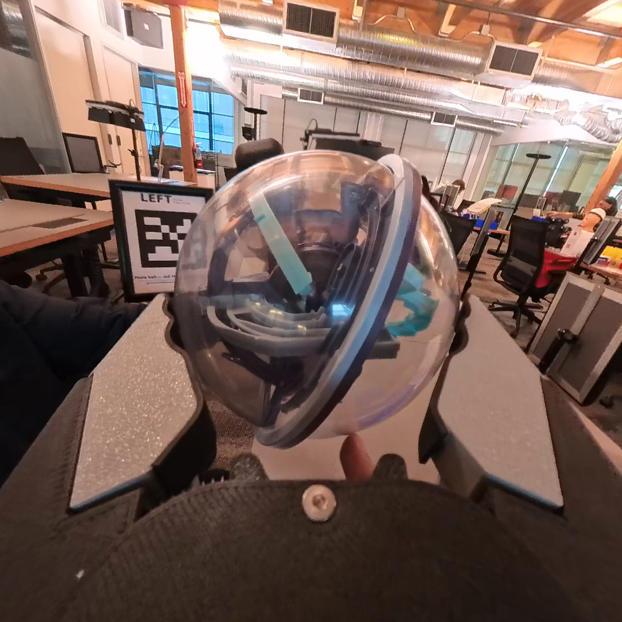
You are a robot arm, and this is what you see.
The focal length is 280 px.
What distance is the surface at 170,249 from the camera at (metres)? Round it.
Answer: 0.79
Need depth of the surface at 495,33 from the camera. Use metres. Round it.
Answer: 4.04
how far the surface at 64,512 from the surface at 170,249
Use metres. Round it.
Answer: 0.84
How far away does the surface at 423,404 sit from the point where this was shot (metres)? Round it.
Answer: 0.62
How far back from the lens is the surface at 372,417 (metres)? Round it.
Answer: 0.12
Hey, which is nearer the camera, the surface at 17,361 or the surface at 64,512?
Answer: surface at 64,512
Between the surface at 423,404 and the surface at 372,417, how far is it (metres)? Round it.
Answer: 0.58
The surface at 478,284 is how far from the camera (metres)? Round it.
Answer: 3.93
